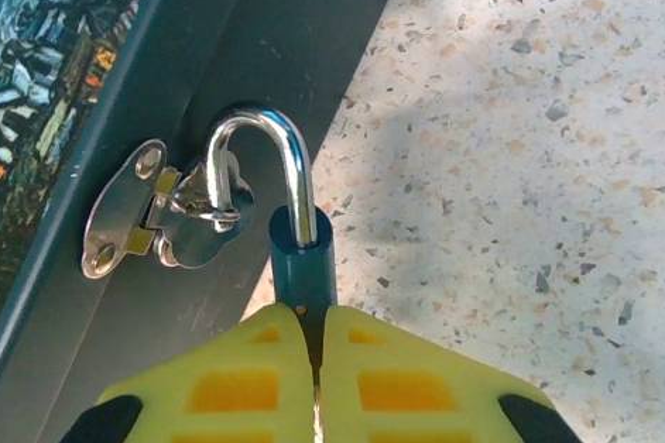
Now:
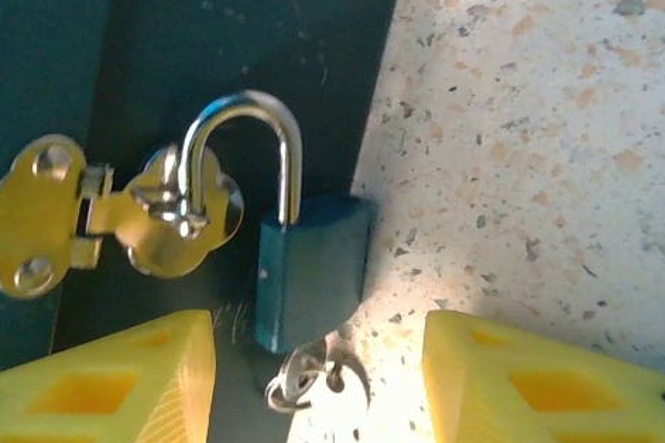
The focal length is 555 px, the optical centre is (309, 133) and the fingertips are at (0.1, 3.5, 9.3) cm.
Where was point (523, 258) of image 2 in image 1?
[439, 214]
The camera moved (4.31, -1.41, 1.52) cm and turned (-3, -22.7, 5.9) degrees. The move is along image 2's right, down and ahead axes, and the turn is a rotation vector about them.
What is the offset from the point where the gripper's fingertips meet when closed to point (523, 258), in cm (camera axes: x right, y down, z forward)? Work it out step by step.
Match in image 1: (439, 214)
Lens distortion: small
Without the rotation = (439, 214) rotated by (3, 22.7, -5.9) degrees = (717, 168)
Shift in x = 717 - 523 = 194 px
Pixels from centre = 717 - 309 = 408 px
Depth = (focal length × move right - pixels from centre × move ahead) / shift = (555 × 4.31 - 408 × 1.52) / 194 = (2392.05 - 620.16) / 194 = 1771.89 / 194 = 9.1 cm
Right of the camera = (x - centre x) × depth / focal length = (523 - 309) × 9.1 / 555 = 3.5 cm
Down from the camera = (y - centre y) × depth / focal length = (258 - 133) × 9.1 / 555 = 2.0 cm
From the fingertips = (right, down, depth) - fingertips = (3.5, 2.0, 9.1) - (0.1, 3.5, 9.3) = (3.4, -1.5, -0.2) cm
Between the fingers? maybe
